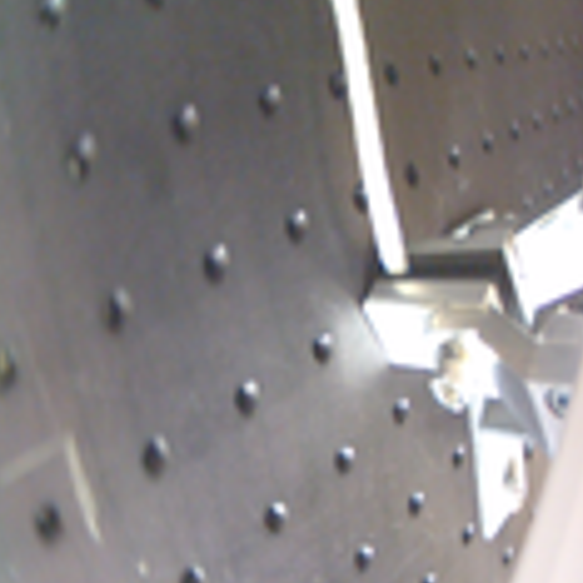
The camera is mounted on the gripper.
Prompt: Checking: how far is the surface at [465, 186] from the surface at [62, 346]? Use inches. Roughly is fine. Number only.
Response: 5

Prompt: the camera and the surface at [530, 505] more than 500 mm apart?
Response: no

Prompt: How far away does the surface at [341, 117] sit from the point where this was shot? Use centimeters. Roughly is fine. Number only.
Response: 14

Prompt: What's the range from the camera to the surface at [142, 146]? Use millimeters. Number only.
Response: 107

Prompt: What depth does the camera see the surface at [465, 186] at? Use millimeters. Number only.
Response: 179

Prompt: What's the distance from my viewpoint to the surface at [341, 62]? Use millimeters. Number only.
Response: 143

